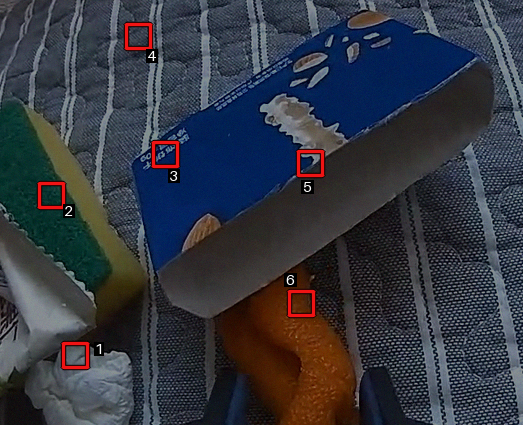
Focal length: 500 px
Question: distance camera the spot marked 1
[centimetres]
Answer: About 13.9 centimetres

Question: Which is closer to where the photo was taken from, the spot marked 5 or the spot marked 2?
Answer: The spot marked 5

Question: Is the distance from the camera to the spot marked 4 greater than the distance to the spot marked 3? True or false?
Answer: True

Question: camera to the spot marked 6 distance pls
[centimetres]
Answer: About 12.2 centimetres

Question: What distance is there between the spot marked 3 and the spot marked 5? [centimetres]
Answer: About 5.1 centimetres

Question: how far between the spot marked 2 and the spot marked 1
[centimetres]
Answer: About 4.9 centimetres

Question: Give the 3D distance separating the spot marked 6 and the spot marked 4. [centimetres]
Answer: About 14.1 centimetres

